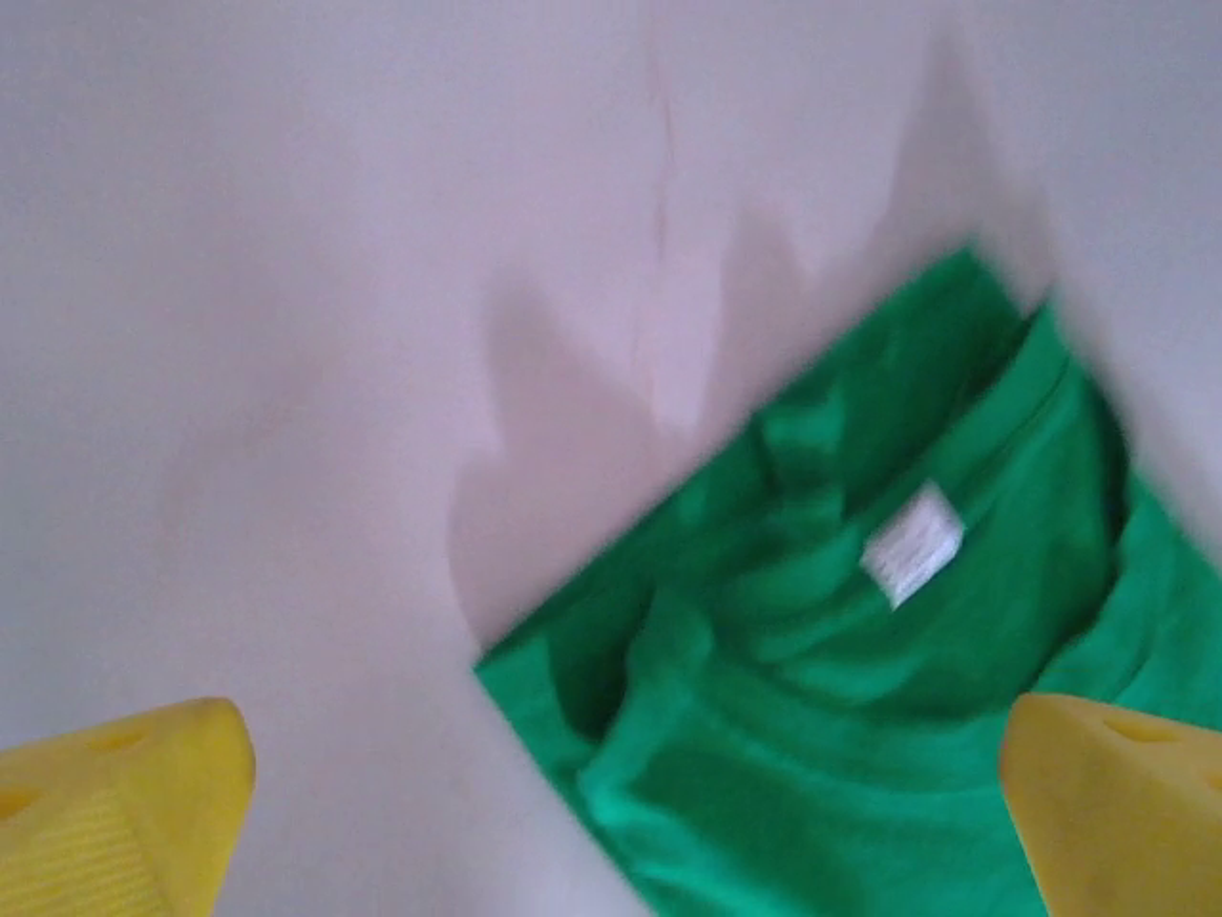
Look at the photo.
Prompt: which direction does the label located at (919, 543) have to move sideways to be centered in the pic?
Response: left

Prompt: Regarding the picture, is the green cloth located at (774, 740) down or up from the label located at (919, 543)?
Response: down

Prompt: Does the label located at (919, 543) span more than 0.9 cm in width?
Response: Yes.

